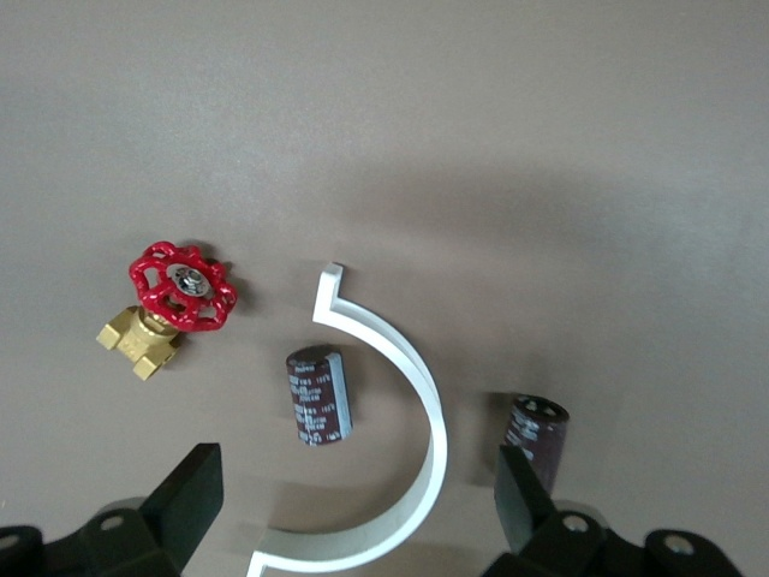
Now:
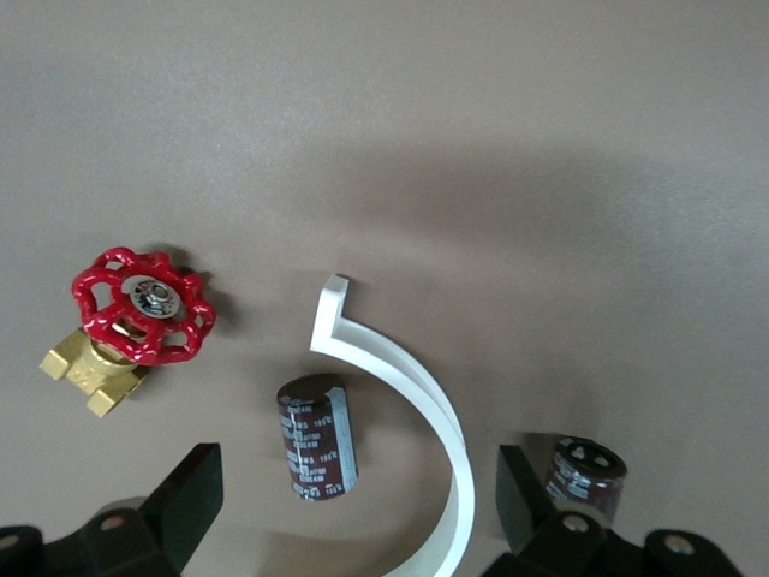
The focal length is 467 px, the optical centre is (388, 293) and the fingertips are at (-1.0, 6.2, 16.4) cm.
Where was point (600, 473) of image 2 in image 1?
[547, 419]
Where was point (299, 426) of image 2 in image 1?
[304, 383]
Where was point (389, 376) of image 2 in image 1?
[377, 344]
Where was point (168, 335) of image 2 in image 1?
[202, 309]
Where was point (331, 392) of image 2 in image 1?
[329, 356]
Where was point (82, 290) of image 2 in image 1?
[137, 273]
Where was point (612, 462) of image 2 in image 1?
[558, 412]
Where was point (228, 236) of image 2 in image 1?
[246, 233]
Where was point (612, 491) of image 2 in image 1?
[557, 434]
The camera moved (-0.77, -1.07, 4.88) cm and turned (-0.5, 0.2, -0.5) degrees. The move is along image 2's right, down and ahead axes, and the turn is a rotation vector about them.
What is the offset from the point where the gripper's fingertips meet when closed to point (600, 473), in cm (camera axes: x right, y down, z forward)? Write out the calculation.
Match in image 1: (547, 419)
Lens distortion: small
With the camera's turn undone = (547, 419) rotated by (0.5, -0.2, 0.5) degrees = (544, 416)
Shift in y = 416 − 473 = -57 px
Pixels from centre = 416 − 293 = 123 px
Depth = (focal length × move down − pixels from centre × move ahead) ÷ shift = (467 × (-1.07) − 123 × 4.88) ÷ (-57) = (-499.69 − 600.24) ÷ (-57) = -1099.93 ÷ (-57) = 19.3 cm
Right of the camera = (x − centre x) × depth ÷ focal length = (600 − 388) × 19.3 ÷ 467 = 8.8 cm
Down from the camera = (y − centre y) × depth ÷ focal length = (473 − 293) × 19.3 ÷ 467 = 7.4 cm
Offset = (right, down, depth) − fingertips = (8.8, 7.4, 19.3) − (-1.0, 6.2, 16.4) = (9.8, 1.2, 2.9) cm
Between the fingers? no
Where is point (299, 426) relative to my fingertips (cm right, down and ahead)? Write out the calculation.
Match in image 1: (304, 383)
Lens distortion: small
With the camera's turn undone = (304, 383) rotated by (0.5, -0.2, 0.5) degrees = (302, 378)
Shift in y = 378 − 426 = -48 px
Pixels from centre = 378 − 293 = 85 px
Depth = (focal length × move down − pixels from centre × move ahead) ÷ shift = (467 × (-1.07) − 85 × 4.88) ÷ (-48) = (-499.69 − 414.8) ÷ (-48) = -914.49 ÷ (-48) = 19.1 cm
Right of the camera = (x − centre x) × depth ÷ focal length = (299 − 388) × 19.1 ÷ 467 = -3.6 cm
Down from the camera = (y − centre y) × depth ÷ focal length = (426 − 293) × 19.1 ÷ 467 = 5.4 cm
Offset = (right, down, depth) − fingertips = (-3.6, 5.4, 19.1) − (-1.0, 6.2, 16.4) = (-2.6, -0.8, 2.7) cm
Between the fingers? no
